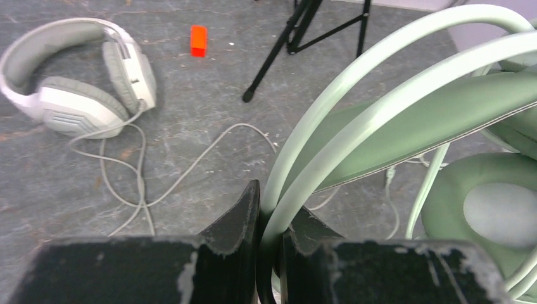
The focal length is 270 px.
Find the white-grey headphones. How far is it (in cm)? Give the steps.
Pixel: (75, 107)
Edge pixels: (28, 115), (132, 38)
Apparent size = √((132 − 28)² + (115 − 38)²) = 129 px
True size ≈ 16.8 cm
Distance from the camera = focal length × true size / apparent size = 270 × 16.8 / 129 = 35.2 cm
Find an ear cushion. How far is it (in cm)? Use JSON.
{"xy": [68, 85], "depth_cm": 33.8}
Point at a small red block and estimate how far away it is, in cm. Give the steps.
Pixel: (198, 31)
Edge pixels: (198, 26), (198, 56)
Apparent size = 56 − 26 = 30 px
True size ≈ 5.6 cm
Distance from the camera = focal length × true size / apparent size = 270 × 5.6 / 30 = 50.4 cm
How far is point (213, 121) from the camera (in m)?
0.481
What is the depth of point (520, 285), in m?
0.158
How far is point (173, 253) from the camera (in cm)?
3.4
